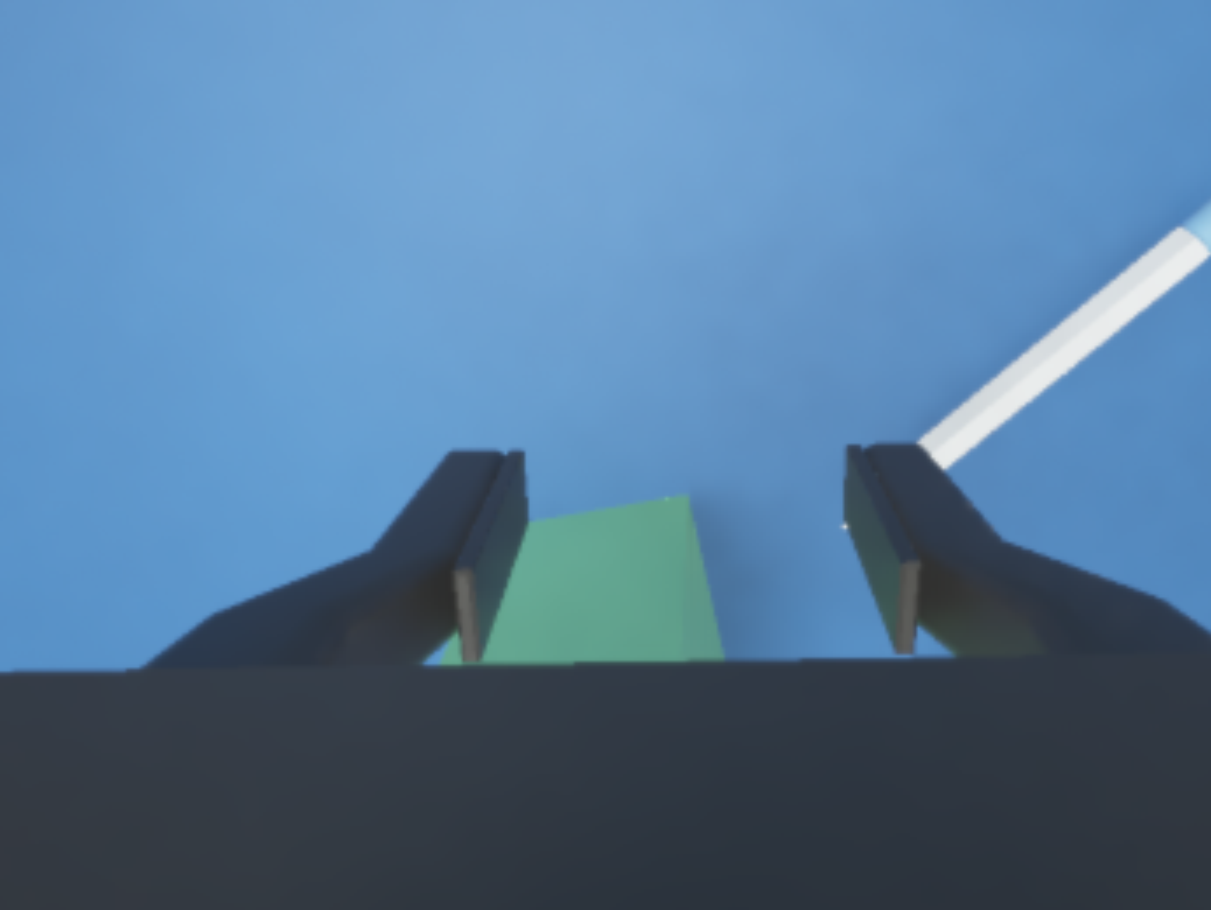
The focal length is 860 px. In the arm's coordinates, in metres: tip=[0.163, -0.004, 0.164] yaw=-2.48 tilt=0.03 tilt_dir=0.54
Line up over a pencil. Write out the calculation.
Pencil: pixel (1090, 327)
Where the gripper would land: (694, 306)
Error right in the picture ≈ 0.095 m
Error up in the picture ≈ -0.004 m
Picture right, in the arm's axes = (cos(yaw), sin(yaw)) = (cos(-2.48), sin(-2.48)) = (-0.789, -0.614)
Picture up, in the arm's axes = (-sin(yaw), cos(yaw)) = (0.614, -0.789)
Move = error right × picture right + error up × picture up = 0.095 × (-0.789, -0.614) + (-0.004) × (0.614, -0.789) = (-0.077, -0.055) m
Goal = tip + move = (0.163, -0.004) + (-0.077, -0.055) = (0.086, -0.059) m
Distance to move = √((-0.077)² + (-0.055)²) = 0.095 m
Lined up before moving (within 0.02 m)? 0.095 ≥ 0.02, so no
